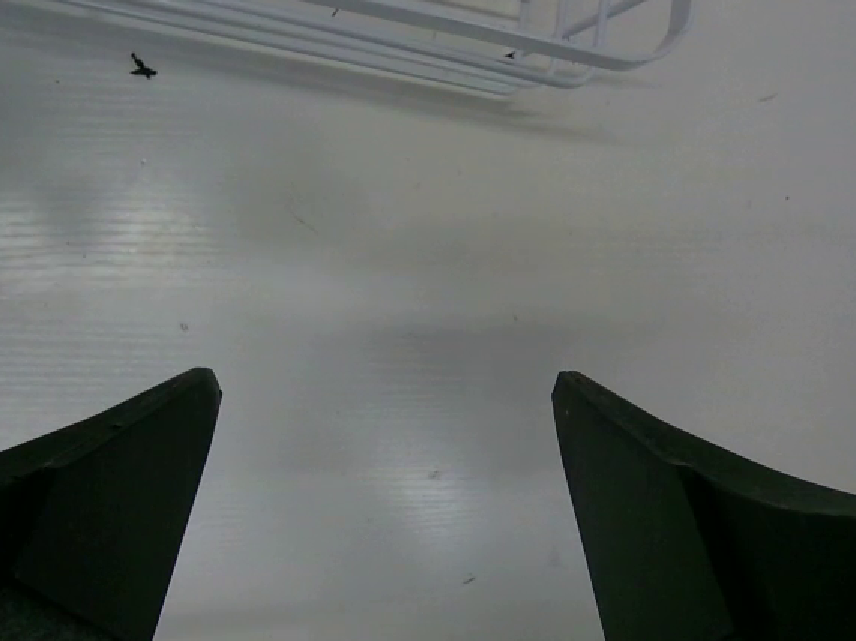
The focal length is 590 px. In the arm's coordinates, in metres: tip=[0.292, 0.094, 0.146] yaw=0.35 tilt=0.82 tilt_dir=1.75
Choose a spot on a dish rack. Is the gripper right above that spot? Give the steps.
Dish rack: pixel (478, 27)
Where the gripper would land: (344, 330)
Gap right in the image ≈ 0.030 m
Gap up in the image ≈ 0.099 m
Image right, in the arm's axes = (cos(yaw), sin(yaw)) = (cos(0.35), sin(0.35)) = (0.939, 0.343)
Image up, in the arm's axes = (-sin(yaw), cos(yaw)) = (-0.343, 0.939)
Move = gap right × image right + gap up × image up = 0.030 × (0.939, 0.343) + 0.099 × (-0.343, 0.939) = (-0.006, 0.103) m
New position = tip + move = (0.292, 0.094) + (-0.006, 0.103) = (0.286, 0.197) m
Length of the move = √((-0.006)² + 0.103²) = 0.103 m
Lined up (within 0.02 m)? 0.103 ≥ 0.02, so no
